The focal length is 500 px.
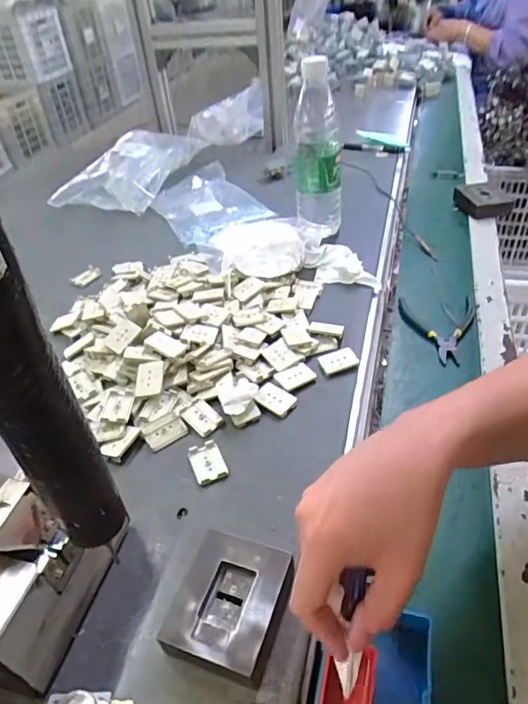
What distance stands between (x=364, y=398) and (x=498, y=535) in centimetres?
18.2

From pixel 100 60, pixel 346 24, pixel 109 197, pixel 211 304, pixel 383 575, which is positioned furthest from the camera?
pixel 100 60

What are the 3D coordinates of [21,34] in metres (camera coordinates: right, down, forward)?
(-0.970, -1.270, 1.980)

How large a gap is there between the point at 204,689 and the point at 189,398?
246mm

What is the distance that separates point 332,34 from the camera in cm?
151.0

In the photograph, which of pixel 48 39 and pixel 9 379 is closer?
pixel 9 379

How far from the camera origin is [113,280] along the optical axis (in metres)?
0.653

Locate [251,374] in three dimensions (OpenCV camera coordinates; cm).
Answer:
(-1.3, 2.3, 51.3)

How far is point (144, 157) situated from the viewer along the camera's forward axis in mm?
823

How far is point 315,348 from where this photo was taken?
0.530m

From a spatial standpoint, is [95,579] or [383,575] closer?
[383,575]

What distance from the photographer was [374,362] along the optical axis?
564mm

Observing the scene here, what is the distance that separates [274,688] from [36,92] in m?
2.427

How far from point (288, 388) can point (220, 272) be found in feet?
0.671

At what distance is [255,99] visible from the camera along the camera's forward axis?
3.156 ft

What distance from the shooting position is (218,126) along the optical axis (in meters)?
1.002

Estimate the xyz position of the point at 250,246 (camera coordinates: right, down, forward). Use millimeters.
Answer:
(-17, -132, 622)

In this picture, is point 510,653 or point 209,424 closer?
point 510,653

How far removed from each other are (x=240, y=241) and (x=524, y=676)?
511 mm

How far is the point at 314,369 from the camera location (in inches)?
20.16

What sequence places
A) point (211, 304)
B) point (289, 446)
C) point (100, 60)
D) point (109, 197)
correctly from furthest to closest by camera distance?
1. point (100, 60)
2. point (109, 197)
3. point (211, 304)
4. point (289, 446)

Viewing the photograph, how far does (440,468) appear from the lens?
27.9 centimetres

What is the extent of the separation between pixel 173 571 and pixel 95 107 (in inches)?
96.49
